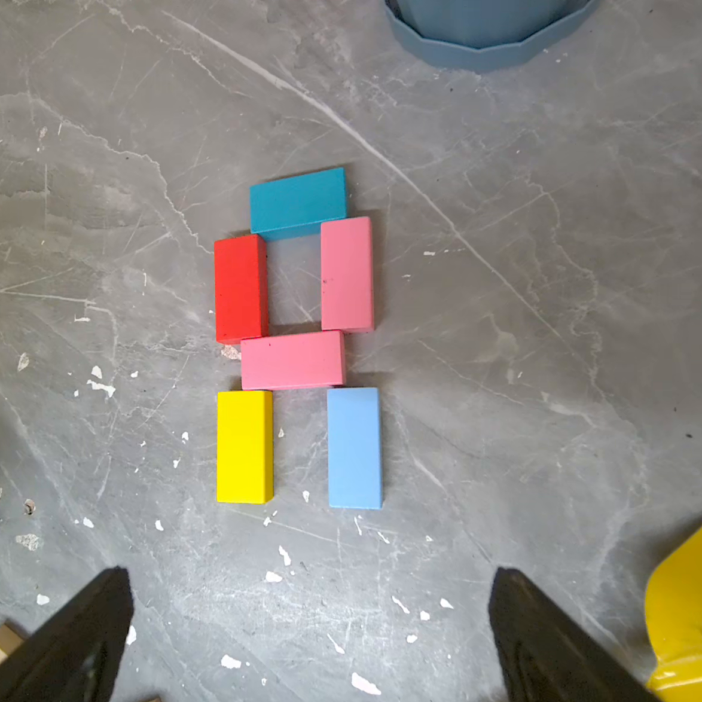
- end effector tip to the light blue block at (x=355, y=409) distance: 13.3 cm
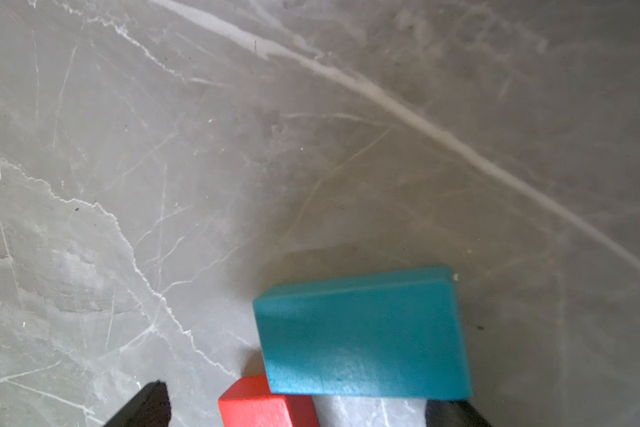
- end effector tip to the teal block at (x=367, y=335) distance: 3.0 cm
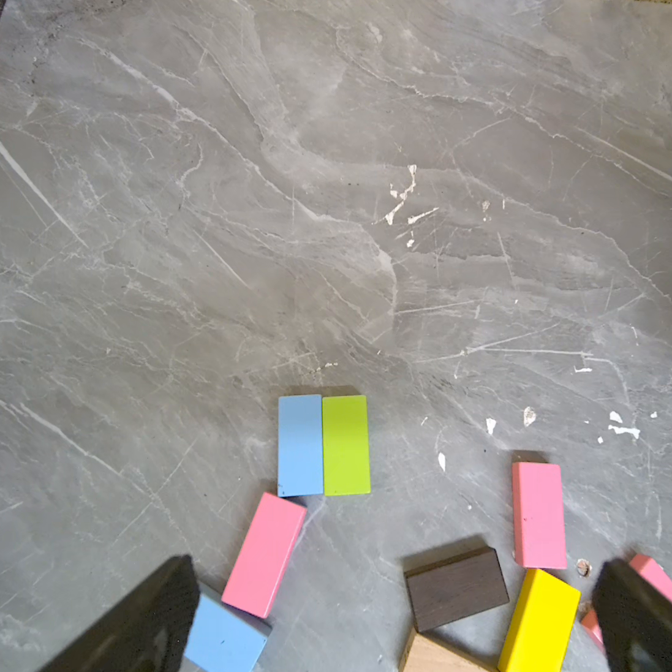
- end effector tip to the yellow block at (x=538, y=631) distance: 21.0 cm
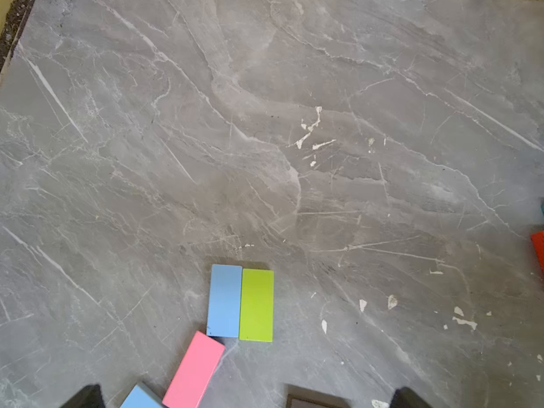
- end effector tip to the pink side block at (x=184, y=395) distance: 17.3 cm
